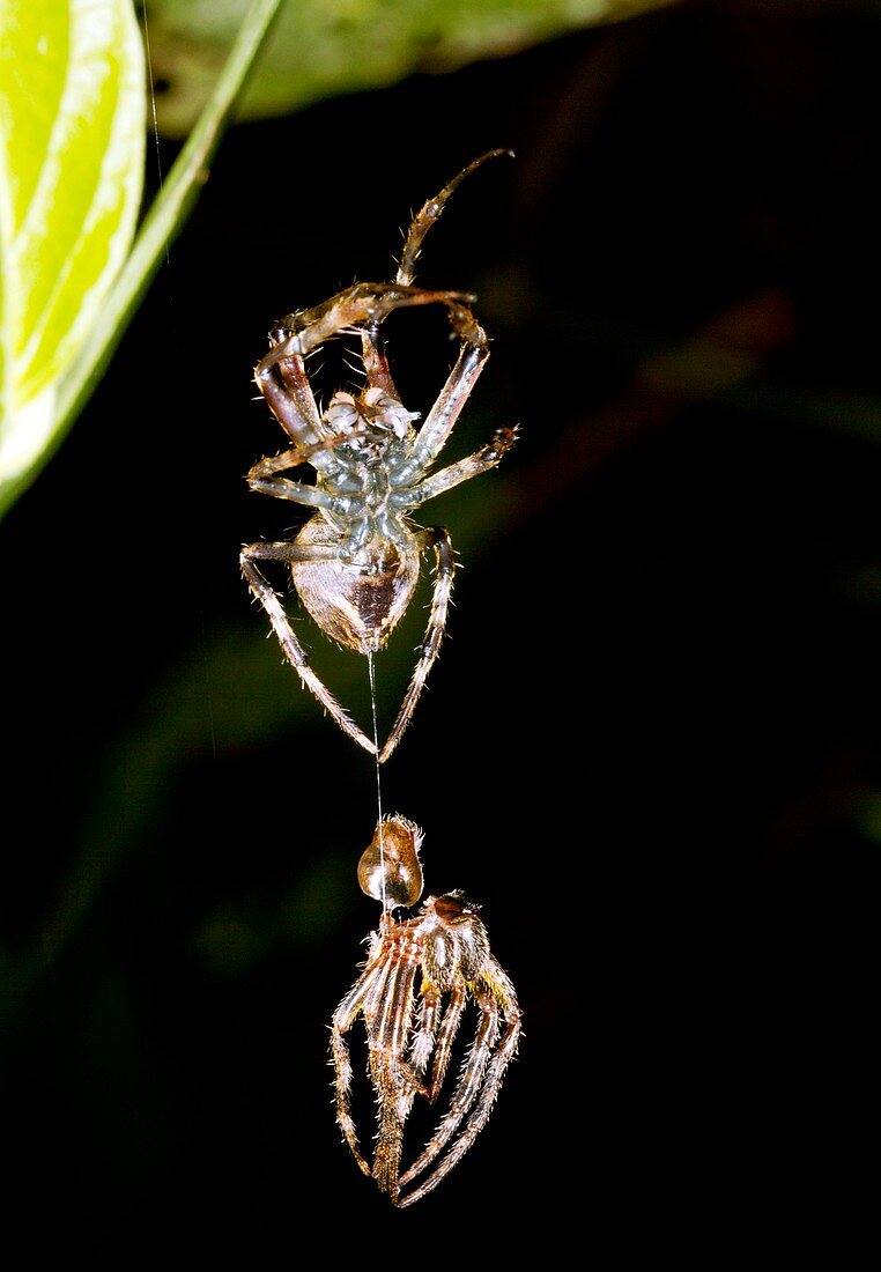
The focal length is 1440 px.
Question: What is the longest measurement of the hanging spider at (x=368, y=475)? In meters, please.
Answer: ~0.035 m

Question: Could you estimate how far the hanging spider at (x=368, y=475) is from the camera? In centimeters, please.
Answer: ~8.8 cm

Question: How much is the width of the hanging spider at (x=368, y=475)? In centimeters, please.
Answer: ~1.4 cm

